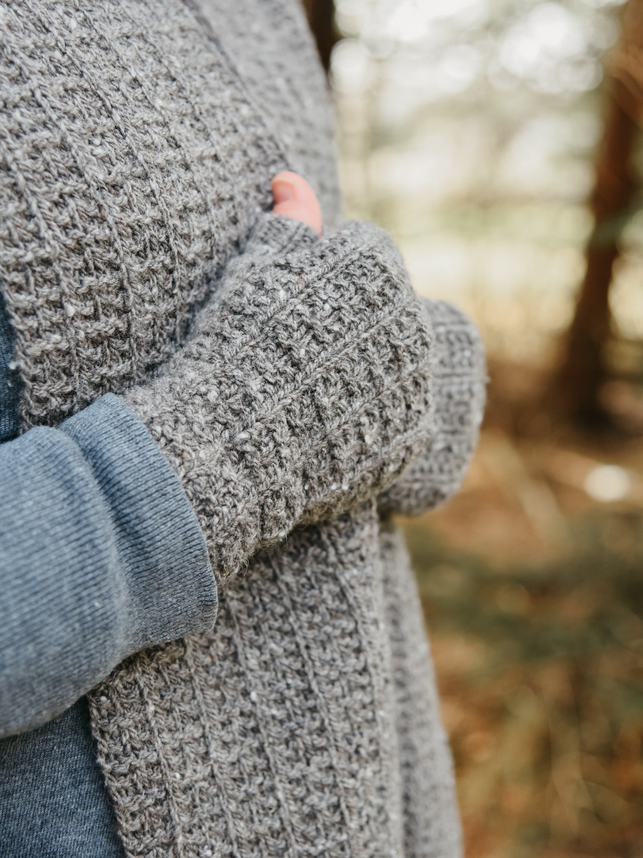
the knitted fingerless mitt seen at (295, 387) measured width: 93 mm
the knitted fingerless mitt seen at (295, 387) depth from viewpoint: 322 mm
